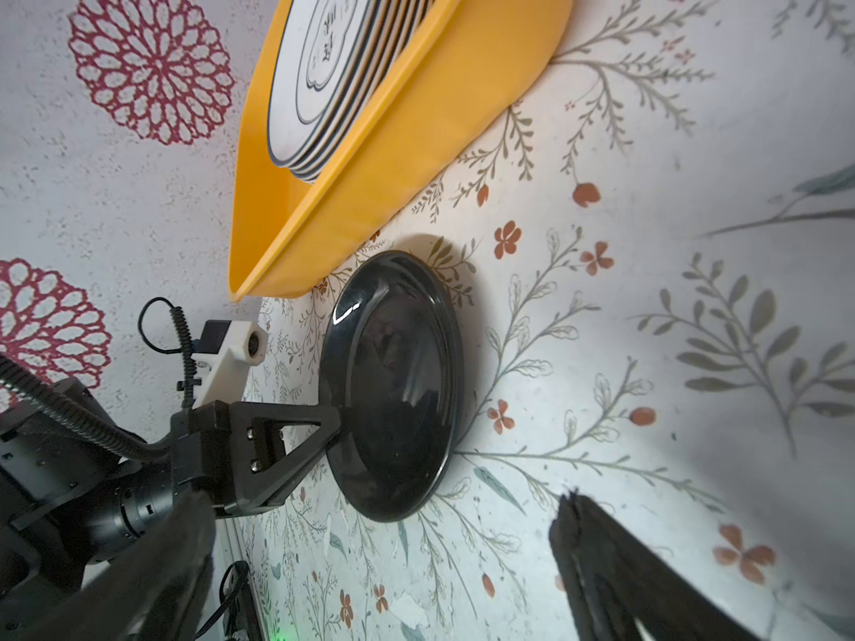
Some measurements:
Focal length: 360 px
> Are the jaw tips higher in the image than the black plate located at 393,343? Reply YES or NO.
NO
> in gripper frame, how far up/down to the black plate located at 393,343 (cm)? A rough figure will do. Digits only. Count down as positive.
3
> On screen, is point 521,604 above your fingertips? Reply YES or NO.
NO
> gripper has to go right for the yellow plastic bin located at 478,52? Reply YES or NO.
YES
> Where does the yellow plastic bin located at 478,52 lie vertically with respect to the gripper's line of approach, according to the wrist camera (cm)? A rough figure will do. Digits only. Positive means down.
-11
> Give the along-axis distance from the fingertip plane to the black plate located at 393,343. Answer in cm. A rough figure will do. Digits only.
13
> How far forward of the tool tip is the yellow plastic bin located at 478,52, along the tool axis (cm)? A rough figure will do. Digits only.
11
